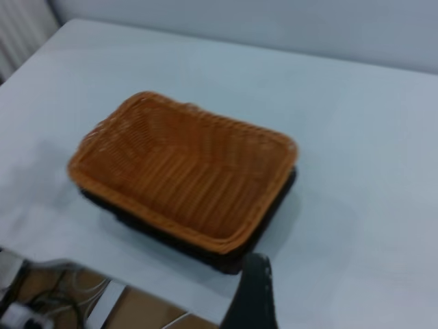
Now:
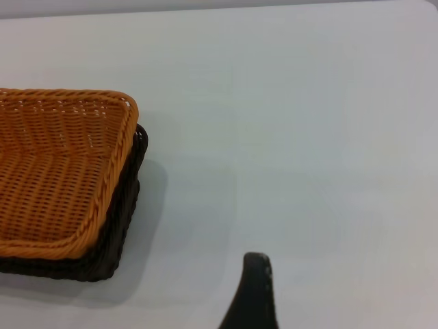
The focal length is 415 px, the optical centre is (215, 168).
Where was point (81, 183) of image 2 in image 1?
[237, 196]
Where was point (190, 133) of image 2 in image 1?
[334, 178]
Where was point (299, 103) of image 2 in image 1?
out of view
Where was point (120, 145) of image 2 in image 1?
[277, 179]
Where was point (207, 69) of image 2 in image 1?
[365, 125]
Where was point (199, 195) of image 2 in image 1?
[327, 234]
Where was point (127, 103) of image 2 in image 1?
[291, 146]
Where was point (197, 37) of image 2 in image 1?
[364, 93]
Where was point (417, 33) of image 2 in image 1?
out of view
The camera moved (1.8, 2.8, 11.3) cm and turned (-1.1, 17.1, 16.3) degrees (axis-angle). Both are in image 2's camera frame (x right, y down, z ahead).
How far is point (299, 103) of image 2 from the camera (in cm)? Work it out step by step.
In image 1: out of view, so can't triangulate
Depth by eye ~ 62.6 cm
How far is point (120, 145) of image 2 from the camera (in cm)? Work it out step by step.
In image 1: (277, 179)
Lens distortion: small
Corrected for the turn = (277, 179) rotated by (1.1, -17.1, -16.3) degrees = (153, 171)
Shift in x = 153 - 120 = 33 px
Pixels from centre = 153 - 215 = -62 px
Depth = (focal length * move right - pixels from centre * move ahead) / shift = (415 * 1.8 - (-62) * 11.3) / 33 = (747 - (-700.6)) / 33 = 1447.6 / 33 = 43.9 cm
